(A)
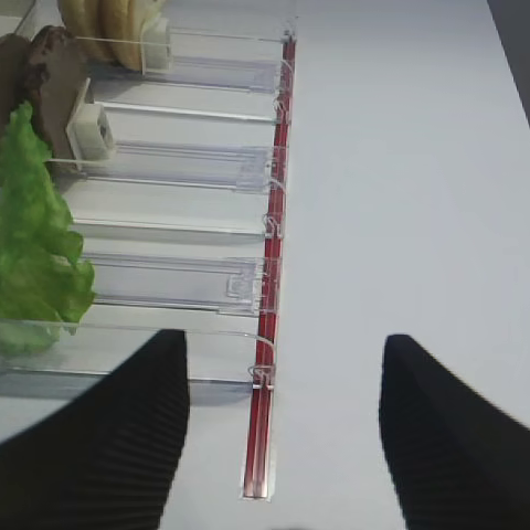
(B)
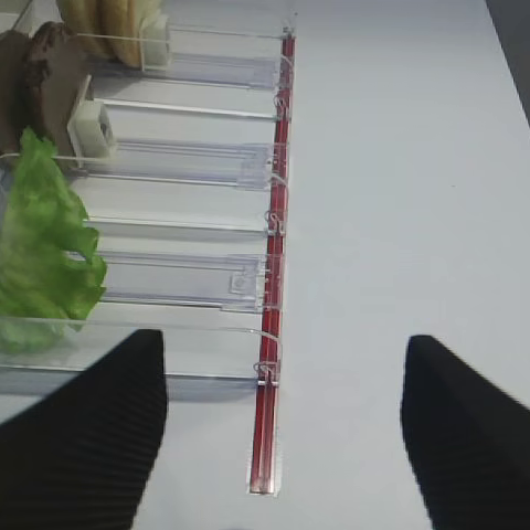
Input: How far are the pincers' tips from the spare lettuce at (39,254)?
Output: The spare lettuce at (39,254) sits 19 cm from the gripper's fingertips.
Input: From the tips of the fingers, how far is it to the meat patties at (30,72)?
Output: From the fingertips, the distance to the meat patties at (30,72) comes to 27 cm.
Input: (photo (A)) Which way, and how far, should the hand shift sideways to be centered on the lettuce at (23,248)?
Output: To line the gripper up with the lettuce at (23,248), it needs to move 13 cm left.
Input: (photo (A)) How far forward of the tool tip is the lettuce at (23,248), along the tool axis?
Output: Measured along the approach axis, the fingertips are short of the lettuce at (23,248) by 14 cm.
